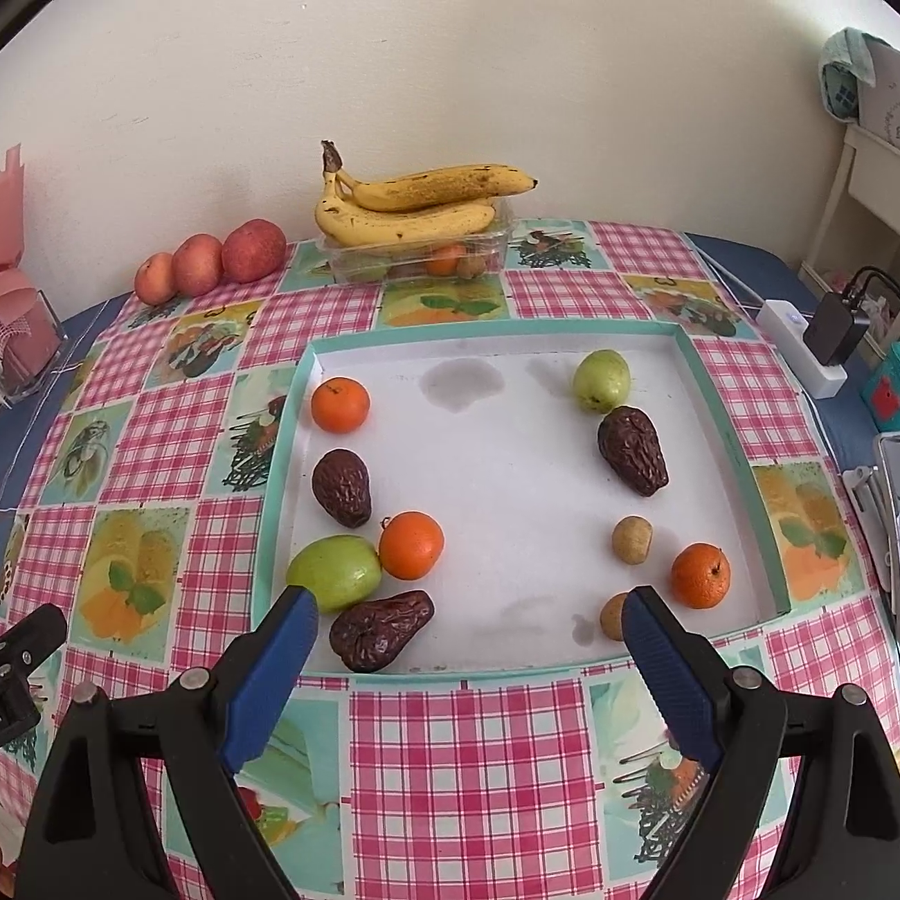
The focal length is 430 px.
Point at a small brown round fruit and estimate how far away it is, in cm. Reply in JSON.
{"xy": [632, 536], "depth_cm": 21.7}
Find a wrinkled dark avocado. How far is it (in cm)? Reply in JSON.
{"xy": [628, 442], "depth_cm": 23.7}
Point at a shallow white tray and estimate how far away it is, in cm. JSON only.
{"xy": [474, 435], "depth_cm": 27.6}
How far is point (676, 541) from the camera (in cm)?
23.4
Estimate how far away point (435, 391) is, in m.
0.296
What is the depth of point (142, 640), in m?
0.206
